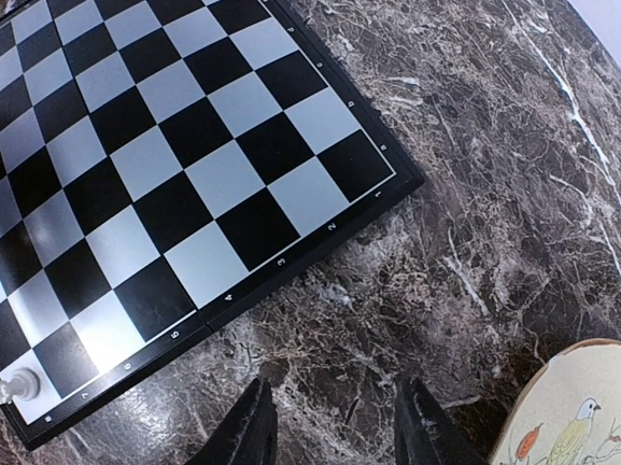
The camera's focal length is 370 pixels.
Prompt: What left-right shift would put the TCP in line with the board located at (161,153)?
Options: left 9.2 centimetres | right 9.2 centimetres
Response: left 9.2 centimetres

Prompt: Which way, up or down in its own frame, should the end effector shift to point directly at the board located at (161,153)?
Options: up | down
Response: up

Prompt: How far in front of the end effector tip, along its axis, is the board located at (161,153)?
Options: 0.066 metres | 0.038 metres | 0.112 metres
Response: 0.112 metres

